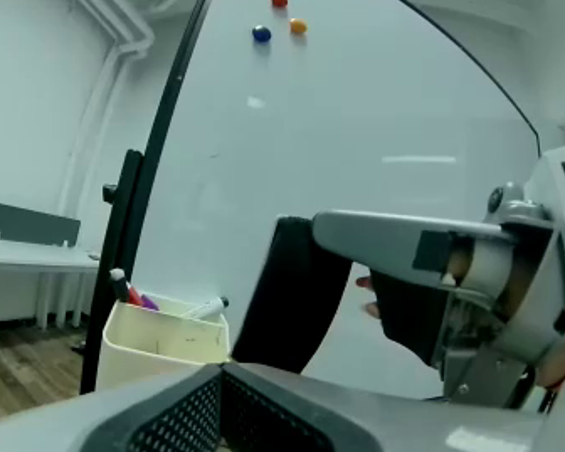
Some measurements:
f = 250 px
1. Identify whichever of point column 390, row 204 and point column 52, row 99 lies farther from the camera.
Point column 52, row 99.
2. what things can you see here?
there's a whiteboard with a few round magnets, a holder with some markers in it, a white table off to the left and parts of a gripper.
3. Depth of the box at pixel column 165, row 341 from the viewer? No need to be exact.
23 centimeters.
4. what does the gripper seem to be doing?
it seems to be working at a whiteboard, maybe to handle the markers or the box they're in, but it's hard to tell exactly.
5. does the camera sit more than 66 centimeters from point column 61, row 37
Yep.
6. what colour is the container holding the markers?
it's a cream or pale yellow colour.
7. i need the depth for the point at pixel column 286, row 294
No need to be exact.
16 centimeters.
